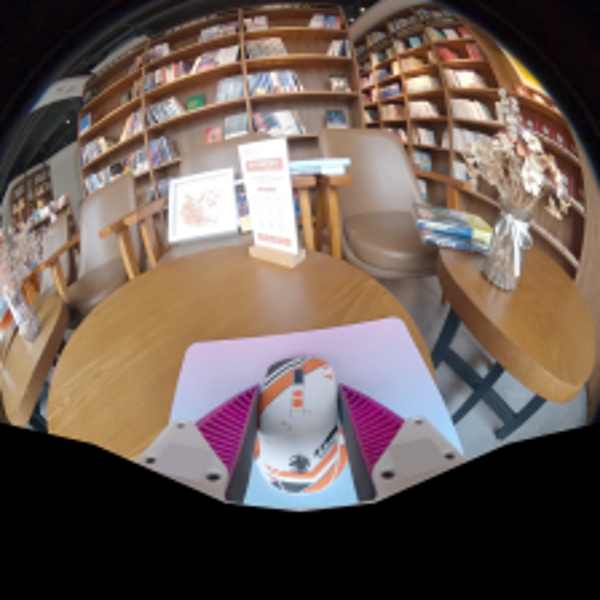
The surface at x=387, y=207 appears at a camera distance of 93.1 centimetres.
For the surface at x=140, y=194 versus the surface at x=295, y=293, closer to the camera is the surface at x=295, y=293.
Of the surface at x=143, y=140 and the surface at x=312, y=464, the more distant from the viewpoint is the surface at x=143, y=140.
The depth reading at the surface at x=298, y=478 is 12.1 centimetres.
